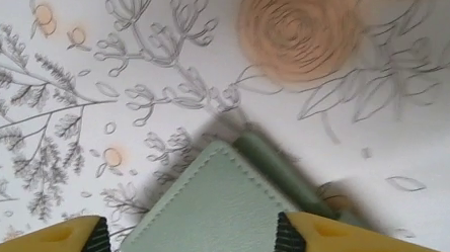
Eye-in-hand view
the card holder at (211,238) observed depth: 14.5cm
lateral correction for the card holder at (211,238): 0.7cm right
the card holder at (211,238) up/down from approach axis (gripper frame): 4.2cm down
